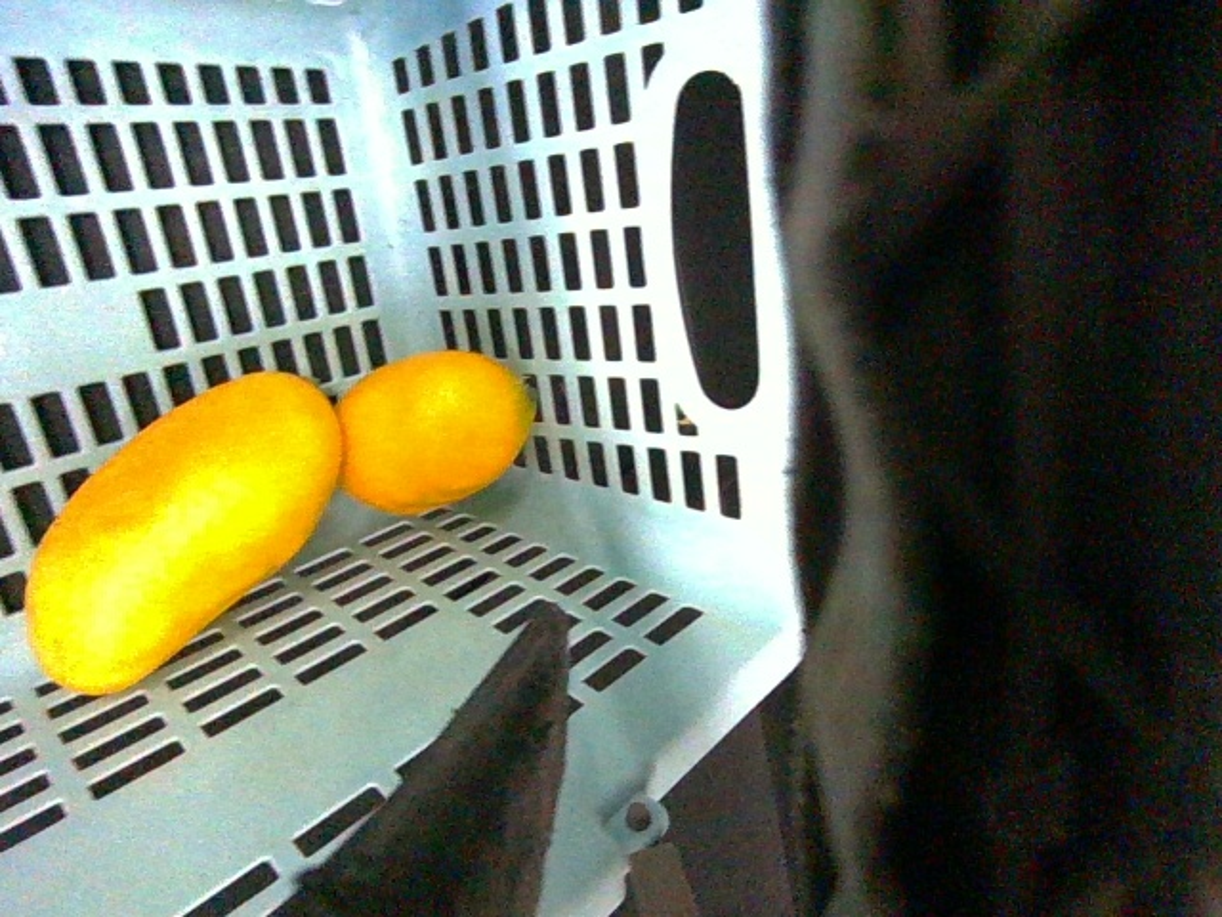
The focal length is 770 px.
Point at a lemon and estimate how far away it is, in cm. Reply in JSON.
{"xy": [430, 426], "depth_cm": 29.7}
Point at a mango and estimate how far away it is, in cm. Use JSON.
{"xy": [174, 526], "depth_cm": 24.2}
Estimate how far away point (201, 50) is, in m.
0.269
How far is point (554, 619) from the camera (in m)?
0.102
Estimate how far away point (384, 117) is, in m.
0.314
